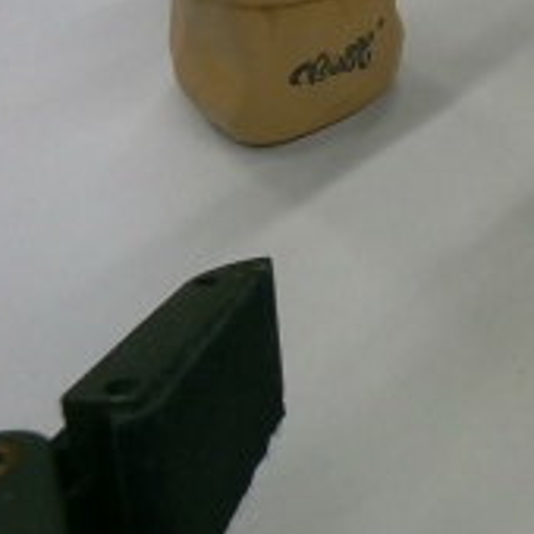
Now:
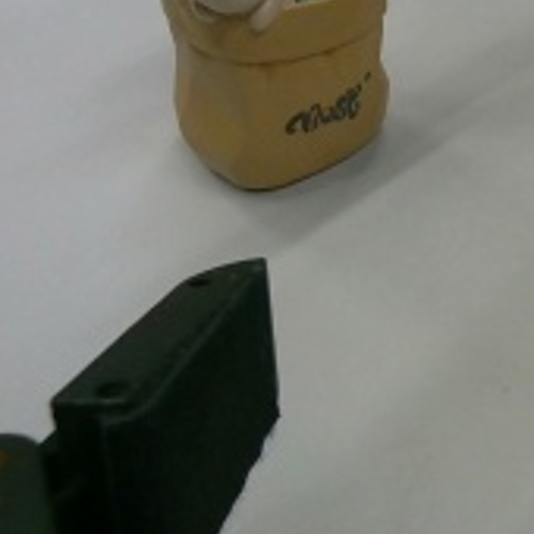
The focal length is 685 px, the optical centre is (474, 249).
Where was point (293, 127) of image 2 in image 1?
[298, 78]
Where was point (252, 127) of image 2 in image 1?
[254, 77]
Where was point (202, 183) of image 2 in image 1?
[200, 136]
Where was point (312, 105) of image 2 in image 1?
[319, 54]
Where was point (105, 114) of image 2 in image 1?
[94, 57]
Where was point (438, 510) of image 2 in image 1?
[451, 501]
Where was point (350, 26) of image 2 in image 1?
out of view
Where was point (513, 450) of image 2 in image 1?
[532, 438]
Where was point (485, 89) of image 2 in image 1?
[506, 37]
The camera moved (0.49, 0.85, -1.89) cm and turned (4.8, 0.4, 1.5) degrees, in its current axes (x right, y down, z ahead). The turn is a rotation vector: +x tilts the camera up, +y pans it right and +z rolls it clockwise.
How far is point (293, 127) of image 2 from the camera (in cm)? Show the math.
In image 1: (298, 78)
Lens distortion: small
Corrected for the turn = (298, 78) rotated by (-4.8, -0.4, -1.5) degrees = (292, 142)
Parallax in y = 142 - 127 = 15 px
Pixels from centre = 142 - 249 = -107 px
Depth = (focal length · move down - pixels from centre · move ahead) / parallax = (685 · 0.85 - (-107) · (-1.89)) / 15 = (582.25 - 202.23) / 15 = 380.02 / 15 = 25.3 cm
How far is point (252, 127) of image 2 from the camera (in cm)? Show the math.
In image 1: (254, 77)
Lens distortion: small
Corrected for the turn = (254, 77) rotated by (-4.8, -0.4, -1.5) degrees = (249, 142)
Parallax in y = 142 - 127 = 15 px
Pixels from centre = 142 - 249 = -107 px
Depth = (focal length · move down - pixels from centre · move ahead) / parallax = (685 · 0.85 - (-107) · (-1.89)) / 15 = (582.25 - 202.23) / 15 = 380.02 / 15 = 25.3 cm
